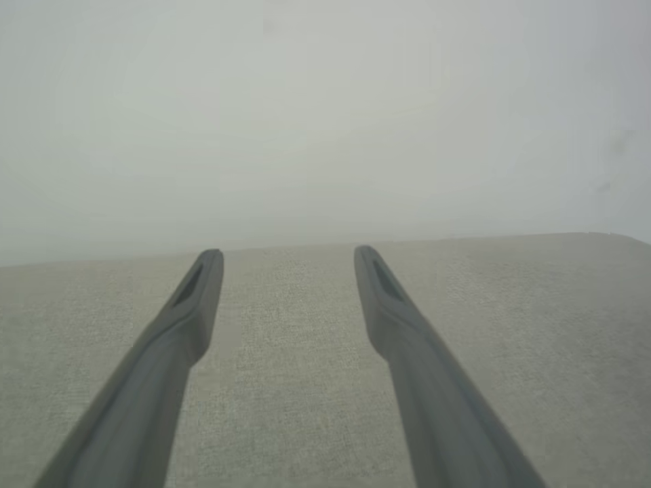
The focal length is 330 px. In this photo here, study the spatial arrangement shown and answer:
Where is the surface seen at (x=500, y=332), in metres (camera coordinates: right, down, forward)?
(0.156, 0.079, 0.309)

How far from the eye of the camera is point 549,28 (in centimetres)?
52.5

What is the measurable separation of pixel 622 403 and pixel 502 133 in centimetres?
48.0

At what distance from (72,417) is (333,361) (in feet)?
0.585

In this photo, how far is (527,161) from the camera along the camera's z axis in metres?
0.648

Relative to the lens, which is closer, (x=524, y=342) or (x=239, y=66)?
(x=524, y=342)

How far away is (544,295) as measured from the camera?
0.369 meters

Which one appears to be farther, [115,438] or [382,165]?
[382,165]

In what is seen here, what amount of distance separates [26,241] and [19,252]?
25 millimetres

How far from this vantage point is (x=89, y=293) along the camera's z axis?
0.313 meters

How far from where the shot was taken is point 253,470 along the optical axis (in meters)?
0.190

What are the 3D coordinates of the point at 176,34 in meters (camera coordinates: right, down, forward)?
(-0.189, -0.268, 0.400)

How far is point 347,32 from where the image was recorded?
452 mm

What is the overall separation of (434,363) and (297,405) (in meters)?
0.185

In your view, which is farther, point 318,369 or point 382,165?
point 382,165

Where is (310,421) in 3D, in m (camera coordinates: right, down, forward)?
(-0.010, 0.115, 0.218)

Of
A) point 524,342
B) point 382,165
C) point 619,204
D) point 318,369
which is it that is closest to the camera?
point 318,369

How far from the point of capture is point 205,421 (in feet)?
0.691

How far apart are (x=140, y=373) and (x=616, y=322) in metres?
0.427

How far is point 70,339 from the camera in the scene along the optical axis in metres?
0.256

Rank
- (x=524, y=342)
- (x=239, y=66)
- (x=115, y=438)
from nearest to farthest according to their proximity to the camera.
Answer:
(x=115, y=438) < (x=524, y=342) < (x=239, y=66)

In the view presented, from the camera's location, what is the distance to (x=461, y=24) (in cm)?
48.7

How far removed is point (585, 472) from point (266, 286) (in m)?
0.275
